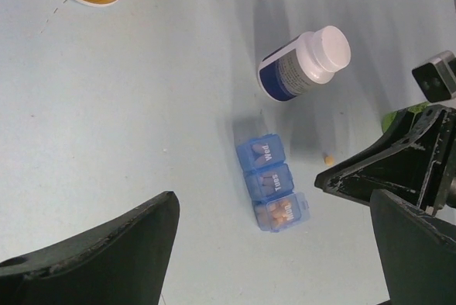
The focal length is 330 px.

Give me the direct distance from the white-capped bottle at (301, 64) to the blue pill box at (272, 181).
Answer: 108 millimetres
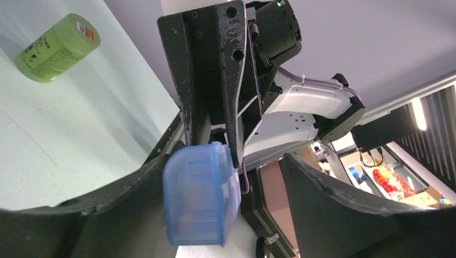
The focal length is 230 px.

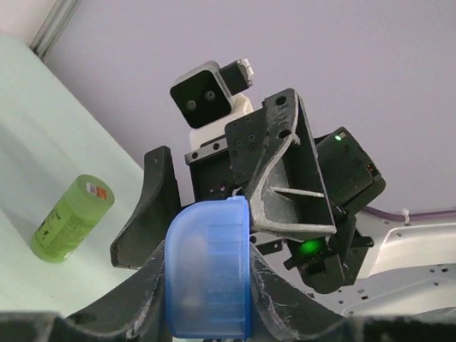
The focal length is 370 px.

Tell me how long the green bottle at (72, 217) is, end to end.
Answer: 117 millimetres
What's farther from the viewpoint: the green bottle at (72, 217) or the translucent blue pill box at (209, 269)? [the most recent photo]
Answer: The green bottle
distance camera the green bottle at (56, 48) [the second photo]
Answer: 303 millimetres
